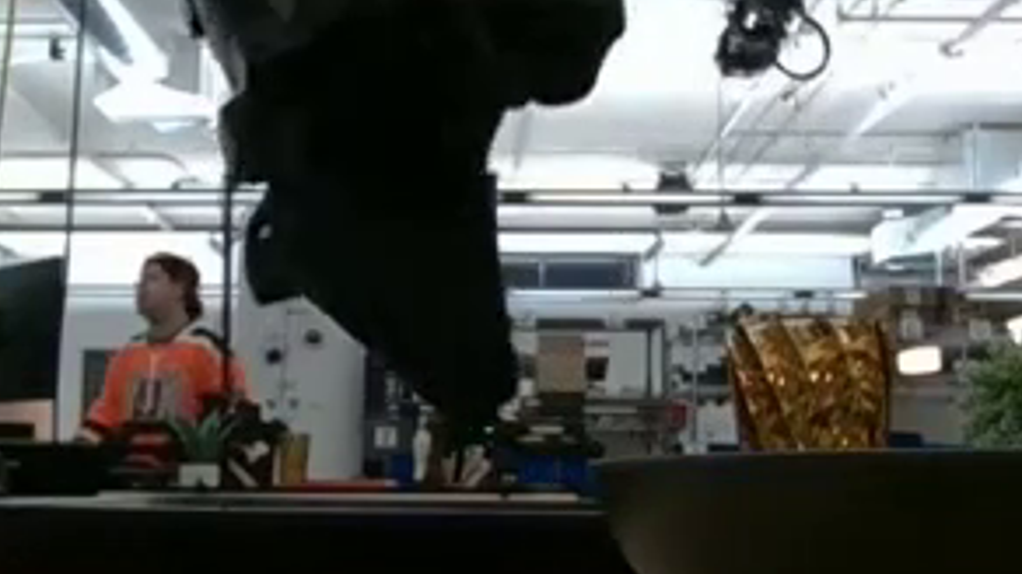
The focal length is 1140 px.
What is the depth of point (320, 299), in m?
0.307
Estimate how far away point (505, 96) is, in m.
0.266
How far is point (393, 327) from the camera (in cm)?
29.8
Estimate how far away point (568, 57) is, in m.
0.323
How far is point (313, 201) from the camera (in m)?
0.265
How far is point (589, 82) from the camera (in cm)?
33.2
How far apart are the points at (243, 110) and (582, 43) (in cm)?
9.6
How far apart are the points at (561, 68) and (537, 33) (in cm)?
2.0
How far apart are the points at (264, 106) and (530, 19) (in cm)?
7.5
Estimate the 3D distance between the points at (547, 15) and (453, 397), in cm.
10.5
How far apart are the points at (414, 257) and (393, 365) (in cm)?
4.3
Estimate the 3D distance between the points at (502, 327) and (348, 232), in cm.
4.2
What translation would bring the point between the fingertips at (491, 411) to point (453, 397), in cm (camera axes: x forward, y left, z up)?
1.1, 0.9, 0.3
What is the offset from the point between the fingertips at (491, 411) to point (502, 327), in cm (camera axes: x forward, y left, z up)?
-1.3, -0.2, 2.0
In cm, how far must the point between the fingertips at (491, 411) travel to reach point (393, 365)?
3.2
